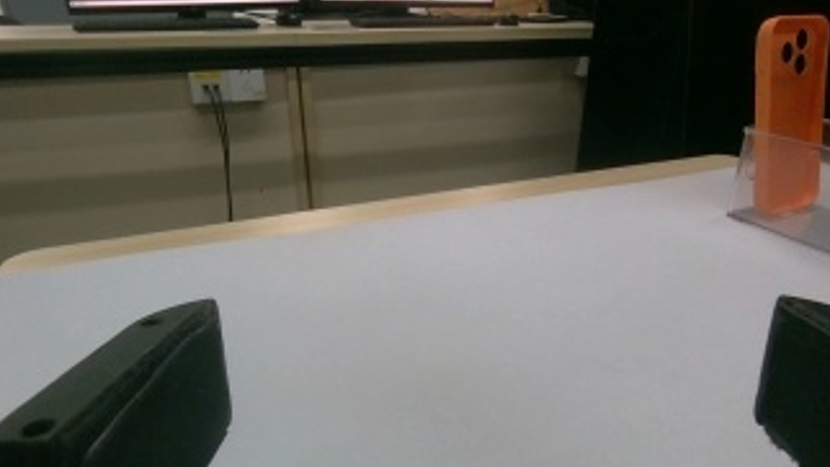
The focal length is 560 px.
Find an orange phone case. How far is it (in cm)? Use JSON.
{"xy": [795, 34], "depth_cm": 43.7}
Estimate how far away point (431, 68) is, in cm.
156.5
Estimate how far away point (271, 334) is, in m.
0.307
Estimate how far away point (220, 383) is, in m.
0.088
